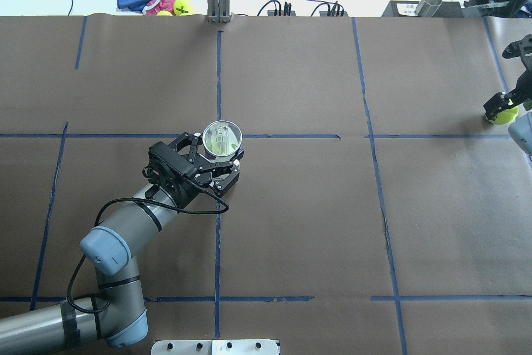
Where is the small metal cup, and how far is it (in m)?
(423, 10), 1.080 m
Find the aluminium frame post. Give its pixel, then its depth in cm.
(218, 12), 99.3 cm
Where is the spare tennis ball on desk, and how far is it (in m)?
(180, 7), 1.120 m
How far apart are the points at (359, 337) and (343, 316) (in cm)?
5.1
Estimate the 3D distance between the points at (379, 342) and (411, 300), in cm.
12.0
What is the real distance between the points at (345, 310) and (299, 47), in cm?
71.5
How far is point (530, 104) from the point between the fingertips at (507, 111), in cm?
4.8
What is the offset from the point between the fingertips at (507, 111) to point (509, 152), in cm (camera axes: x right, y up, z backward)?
1.6, -10.3, -1.3
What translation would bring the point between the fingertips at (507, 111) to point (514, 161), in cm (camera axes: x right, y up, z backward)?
2.0, -12.8, -0.2
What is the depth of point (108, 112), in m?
0.92
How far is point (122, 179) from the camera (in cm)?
85.5
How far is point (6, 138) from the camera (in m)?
0.89
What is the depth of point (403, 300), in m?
0.76
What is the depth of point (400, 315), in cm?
74.7
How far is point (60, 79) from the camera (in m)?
0.95
